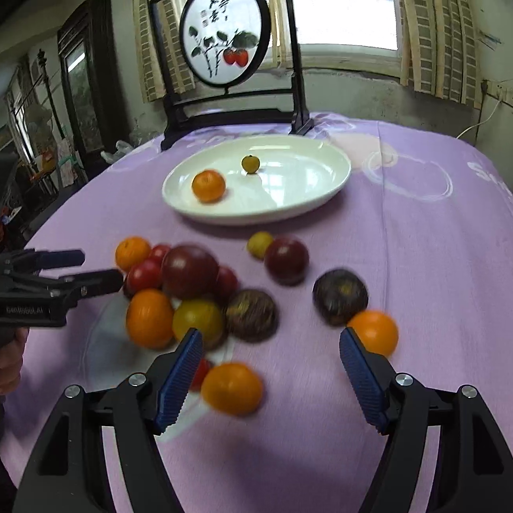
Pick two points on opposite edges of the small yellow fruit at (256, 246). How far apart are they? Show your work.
True span ~ 2.5 cm
Endpoints: (252, 255), (265, 231)
Apparent span = sqrt((265 - 252)**2 + (255 - 231)**2) = 27 px
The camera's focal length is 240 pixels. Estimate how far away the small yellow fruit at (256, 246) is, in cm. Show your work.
Distance from the camera = focal length * true span / apparent span = 240 * 2.5 / 27 = 22.2 cm
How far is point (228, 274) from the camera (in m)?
0.194
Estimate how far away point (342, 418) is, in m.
0.131
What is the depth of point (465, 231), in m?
0.219
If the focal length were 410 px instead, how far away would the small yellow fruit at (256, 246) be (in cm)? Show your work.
Distance from the camera = focal length * true span / apparent span = 410 * 2.5 / 27 = 38.0 cm
